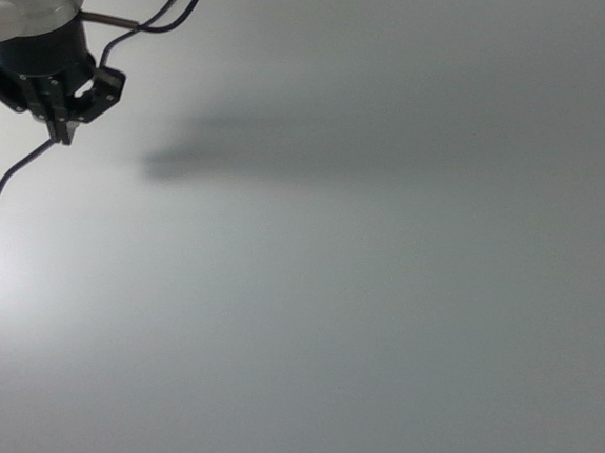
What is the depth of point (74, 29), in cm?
72.3
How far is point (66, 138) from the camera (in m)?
0.857
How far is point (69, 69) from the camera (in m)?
0.763
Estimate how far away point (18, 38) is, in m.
0.700
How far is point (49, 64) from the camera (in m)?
0.727
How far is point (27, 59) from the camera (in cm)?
71.7
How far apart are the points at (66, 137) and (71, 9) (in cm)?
18.7
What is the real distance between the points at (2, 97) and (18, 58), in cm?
10.1
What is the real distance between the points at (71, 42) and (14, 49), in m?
0.043
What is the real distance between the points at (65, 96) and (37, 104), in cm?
2.7
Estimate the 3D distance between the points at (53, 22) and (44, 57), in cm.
4.1
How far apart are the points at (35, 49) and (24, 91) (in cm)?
8.8
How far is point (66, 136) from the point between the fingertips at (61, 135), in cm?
1.4
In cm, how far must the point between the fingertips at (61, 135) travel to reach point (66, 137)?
1.4
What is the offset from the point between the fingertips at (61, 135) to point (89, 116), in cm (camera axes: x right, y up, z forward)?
4.1, 1.1, -5.2
